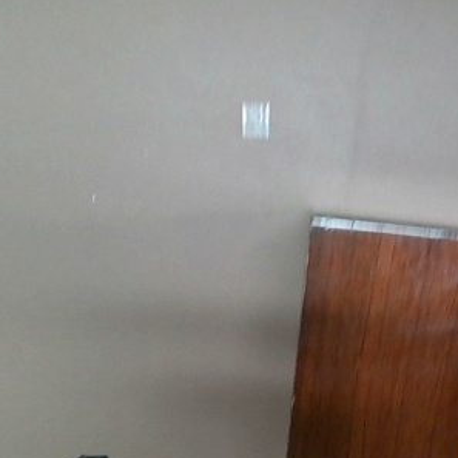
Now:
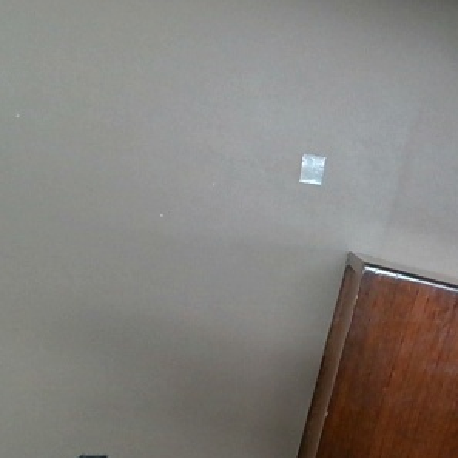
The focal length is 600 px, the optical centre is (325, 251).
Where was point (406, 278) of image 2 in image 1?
[363, 228]
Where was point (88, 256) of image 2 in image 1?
[18, 257]
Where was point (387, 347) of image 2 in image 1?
[354, 313]
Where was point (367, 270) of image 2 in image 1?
[315, 225]
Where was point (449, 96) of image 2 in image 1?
[399, 13]
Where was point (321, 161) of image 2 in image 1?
[264, 109]
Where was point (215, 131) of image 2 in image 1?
[137, 93]
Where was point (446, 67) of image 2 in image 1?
out of view
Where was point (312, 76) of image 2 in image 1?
[238, 12]
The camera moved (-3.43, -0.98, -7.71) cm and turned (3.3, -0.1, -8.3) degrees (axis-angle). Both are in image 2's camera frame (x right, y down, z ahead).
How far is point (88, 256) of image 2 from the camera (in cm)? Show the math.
Match in image 1: (18, 257)
Lens distortion: small
With the camera's turn undone = (18, 257) rotated by (-3.3, 0.1, 8.3) degrees = (19, 247)
Shift in x = 19 - 88 = -69 px
Pixels from centre = 19 - 325 = -306 px
Depth = (focal length * move right - pixels from centre * move ahead) / shift = (600 * (-3.43) - (-306) * (-7.71)) / (-69) = (-2058 - 2359.26) / (-69) = -4417.26 / (-69) = 64.0 cm
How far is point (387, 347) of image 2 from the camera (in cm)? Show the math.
Match in image 1: (354, 313)
Lens distortion: small
With the camera's turn undone = (354, 313) rotated by (-3.3, 0.1, 8.3) degrees = (343, 352)
Shift in x = 343 - 387 = -44 px
Pixels from centre = 343 - 325 = 18 px
Depth = (focal length * move right - pixels from centre * move ahead) / shift = (600 * (-3.43) - 18 * (-7.71)) / (-44) = (-2058 - (-138.78)) / (-44) = -1919.22 / (-44) = 43.6 cm
